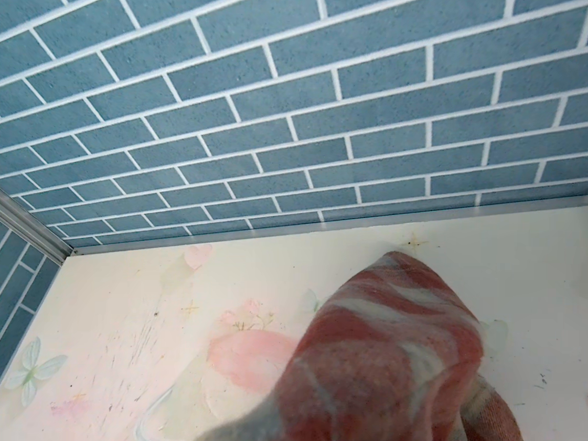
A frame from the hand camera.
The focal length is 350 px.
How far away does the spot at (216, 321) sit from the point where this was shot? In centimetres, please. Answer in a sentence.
The distance between the lens and the spot at (216, 321) is 49 cm.
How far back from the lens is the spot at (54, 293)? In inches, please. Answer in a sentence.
The spot at (54, 293) has a depth from the camera of 25 in.
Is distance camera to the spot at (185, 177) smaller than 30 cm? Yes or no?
no
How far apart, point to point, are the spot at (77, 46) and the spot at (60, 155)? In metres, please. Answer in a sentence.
The actual distance between the spot at (77, 46) and the spot at (60, 155) is close to 0.20 m.
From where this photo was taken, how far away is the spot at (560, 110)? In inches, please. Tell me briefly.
The spot at (560, 110) is at a depth of 16 in.
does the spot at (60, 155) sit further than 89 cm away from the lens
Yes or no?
no
